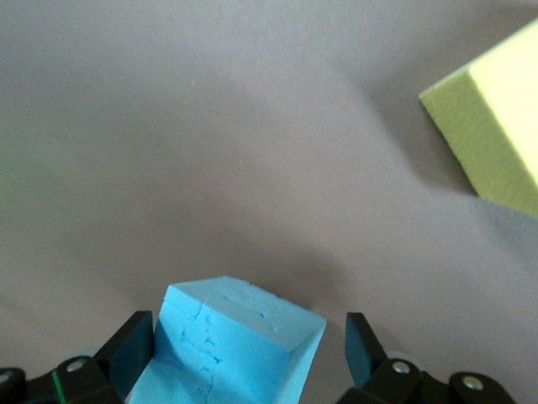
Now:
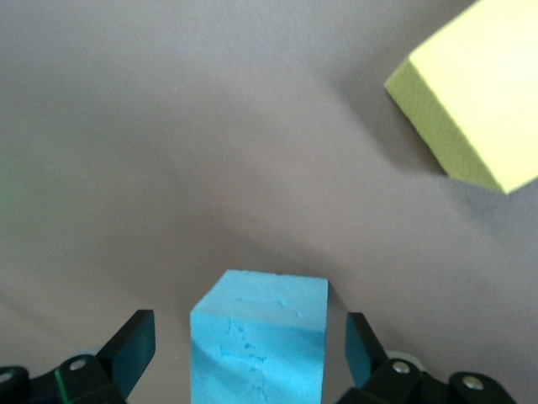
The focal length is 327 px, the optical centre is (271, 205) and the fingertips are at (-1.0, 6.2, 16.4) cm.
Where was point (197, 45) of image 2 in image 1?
[220, 39]
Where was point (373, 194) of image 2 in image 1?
[397, 209]
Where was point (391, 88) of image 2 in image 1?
[428, 100]
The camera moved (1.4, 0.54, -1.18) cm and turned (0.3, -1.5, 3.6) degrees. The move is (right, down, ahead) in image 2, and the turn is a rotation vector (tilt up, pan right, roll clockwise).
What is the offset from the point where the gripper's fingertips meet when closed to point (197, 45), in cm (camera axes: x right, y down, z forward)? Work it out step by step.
In image 1: (220, 39)
Lens distortion: small
With the camera's turn undone = (220, 39) rotated by (-0.3, 1.5, -3.6) degrees = (219, 45)
Shift in x = 219 - 197 = 22 px
Pixels from centre = 219 - 271 = -52 px
Depth = (focal length * move right - pixels from centre * move ahead) / shift = (327 * 1.4 - (-52) * (-1.18)) / 22 = (457.8 - 61.36) / 22 = 396.44 / 22 = 18.0 cm
Right of the camera = (x - centre x) * depth / focal length = (197 - 271) * 18.0 / 327 = -4.1 cm
Down from the camera = (y - centre y) * depth / focal length = (45 - 205) * 18.0 / 327 = -8.8 cm
Offset = (right, down, depth) - fingertips = (-4.1, -8.8, 18.0) - (-1.0, 6.2, 16.4) = (-3.1, -15.0, 1.6) cm
Is that point where the fingertips would close? no
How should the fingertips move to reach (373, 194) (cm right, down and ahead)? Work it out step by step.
In image 1: (397, 209)
Lens distortion: small
With the camera's turn undone = (397, 209) rotated by (-0.3, 1.5, -3.6) degrees = (407, 202)
Shift in x = 407 - 373 = 34 px
Pixels from centre = 407 - 271 = 136 px
Depth = (focal length * move right - pixels from centre * move ahead) / shift = (327 * 1.4 - 136 * (-1.18)) / 34 = (457.8 - (-160.48)) / 34 = 618.28 / 34 = 18.2 cm
Right of the camera = (x - centre x) * depth / focal length = (373 - 271) * 18.2 / 327 = 5.7 cm
Down from the camera = (y - centre y) * depth / focal length = (194 - 205) * 18.2 / 327 = -0.6 cm
Offset = (right, down, depth) - fingertips = (5.7, -0.6, 18.2) - (-1.0, 6.2, 16.4) = (6.7, -6.8, 1.8) cm
Is that point where the fingertips would close? no
